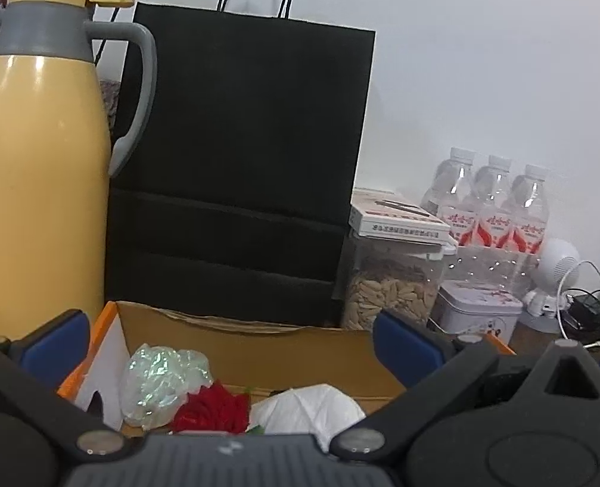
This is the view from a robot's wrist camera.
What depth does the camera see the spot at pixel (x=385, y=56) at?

0.535 meters.

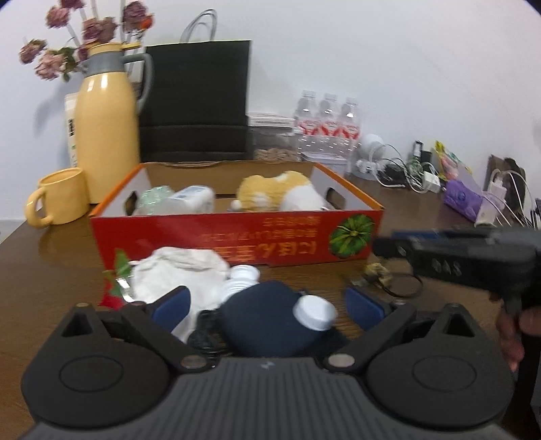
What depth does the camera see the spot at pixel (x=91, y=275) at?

0.238 meters.

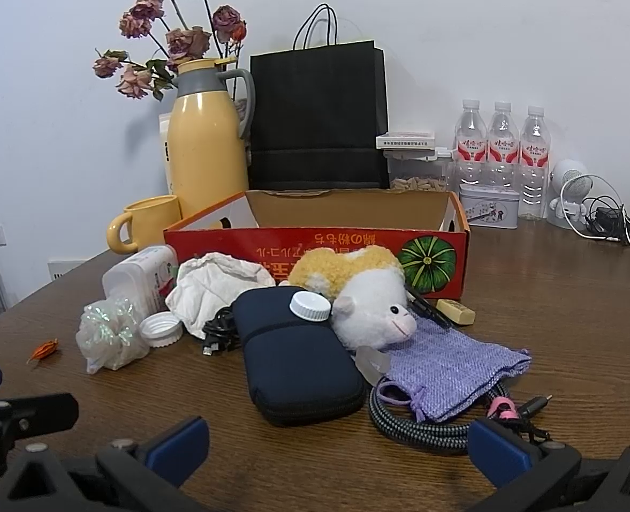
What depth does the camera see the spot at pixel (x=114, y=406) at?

0.255 meters.

